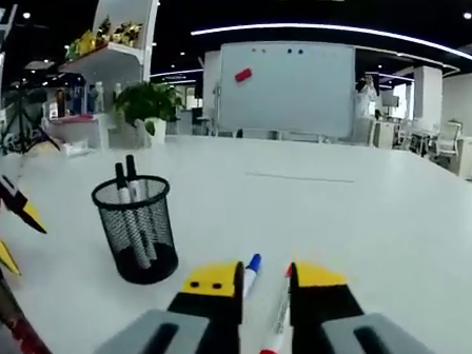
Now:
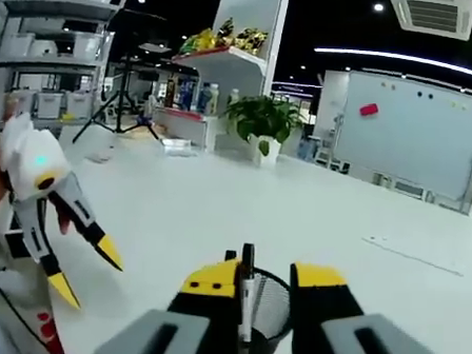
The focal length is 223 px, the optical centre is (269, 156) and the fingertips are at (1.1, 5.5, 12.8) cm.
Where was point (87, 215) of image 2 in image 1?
[12, 186]
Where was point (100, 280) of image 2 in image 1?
[35, 253]
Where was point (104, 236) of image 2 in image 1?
[27, 202]
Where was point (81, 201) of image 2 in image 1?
[6, 177]
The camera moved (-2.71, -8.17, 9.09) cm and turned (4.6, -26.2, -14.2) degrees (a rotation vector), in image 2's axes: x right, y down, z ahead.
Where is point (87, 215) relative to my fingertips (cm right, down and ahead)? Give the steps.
In image 1: (12, 186)
Lens distortion: too large to triangulate
Depth by eye ~ 19.0 cm
Right of the camera ~ -21.5 cm
Down from the camera ~ 7.0 cm
From the fingertips = (right, down, depth) - fingertips = (-21.5, 7.0, 19.0) - (1.1, 5.5, 12.8) = (-22.6, 1.5, 6.2) cm
Between the fingers? no
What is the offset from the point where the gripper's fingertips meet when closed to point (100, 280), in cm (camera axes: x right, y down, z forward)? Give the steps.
In image 1: (35, 253)
Lens distortion: too large to triangulate
Depth by eye ~ 19.3 cm
Right of the camera ~ -22.2 cm
Down from the camera ~ 16.4 cm
From the fingertips = (right, down, depth) - fingertips = (-22.2, 16.4, 19.3) - (1.1, 5.5, 12.8) = (-23.3, 10.9, 6.5) cm
Between the fingers? no
